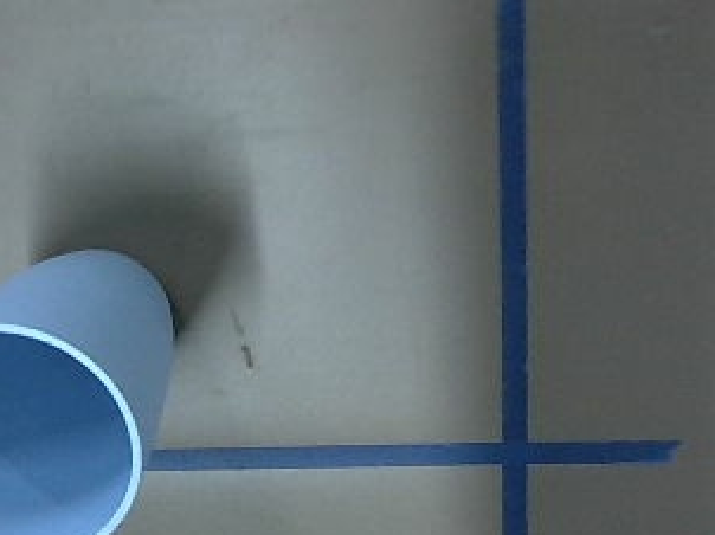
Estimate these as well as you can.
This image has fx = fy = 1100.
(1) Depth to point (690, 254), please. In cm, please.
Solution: 40.9 cm
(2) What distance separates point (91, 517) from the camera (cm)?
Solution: 34.9 cm
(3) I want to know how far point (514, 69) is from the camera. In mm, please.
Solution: 388 mm
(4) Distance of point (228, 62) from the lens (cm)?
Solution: 39.1 cm
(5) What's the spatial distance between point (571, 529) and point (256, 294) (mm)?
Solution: 161 mm
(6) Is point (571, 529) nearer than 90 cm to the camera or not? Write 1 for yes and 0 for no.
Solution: 1
